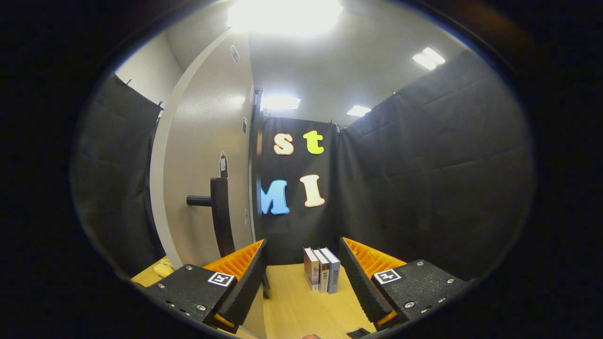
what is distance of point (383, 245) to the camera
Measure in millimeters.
approx. 787mm
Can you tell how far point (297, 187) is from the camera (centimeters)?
approx. 121.4cm
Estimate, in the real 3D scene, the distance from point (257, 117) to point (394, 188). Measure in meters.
approx. 0.858m
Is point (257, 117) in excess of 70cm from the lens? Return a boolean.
false
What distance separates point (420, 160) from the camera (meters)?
approx. 0.624m
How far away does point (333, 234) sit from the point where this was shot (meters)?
approx. 1.152m
